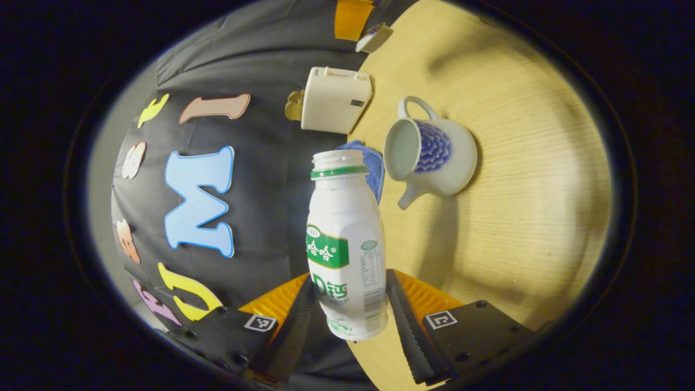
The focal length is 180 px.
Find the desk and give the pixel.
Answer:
[516,217]

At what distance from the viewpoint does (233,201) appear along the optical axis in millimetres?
508

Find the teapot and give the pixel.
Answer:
[428,154]

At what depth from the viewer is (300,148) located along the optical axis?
1.998 ft

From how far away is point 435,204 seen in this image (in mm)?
213

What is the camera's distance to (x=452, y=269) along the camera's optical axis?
0.17 meters

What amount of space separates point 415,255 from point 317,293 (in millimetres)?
187

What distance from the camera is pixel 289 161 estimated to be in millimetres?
589

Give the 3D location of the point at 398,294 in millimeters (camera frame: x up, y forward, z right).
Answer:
(-69, 92, 31)

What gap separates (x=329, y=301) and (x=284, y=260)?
1.648 ft

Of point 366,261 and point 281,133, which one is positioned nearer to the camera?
point 366,261

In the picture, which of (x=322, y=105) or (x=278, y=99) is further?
(x=278, y=99)

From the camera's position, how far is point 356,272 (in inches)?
3.77

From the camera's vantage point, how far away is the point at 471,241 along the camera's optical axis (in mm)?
148

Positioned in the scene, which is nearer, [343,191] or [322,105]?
[343,191]

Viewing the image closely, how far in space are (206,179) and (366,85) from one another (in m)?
0.63

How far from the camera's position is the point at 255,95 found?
0.57 metres

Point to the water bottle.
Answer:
(345, 239)

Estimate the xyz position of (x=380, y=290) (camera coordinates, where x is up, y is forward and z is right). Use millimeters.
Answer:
(-74, 104, 22)

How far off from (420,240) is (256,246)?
50.3 centimetres
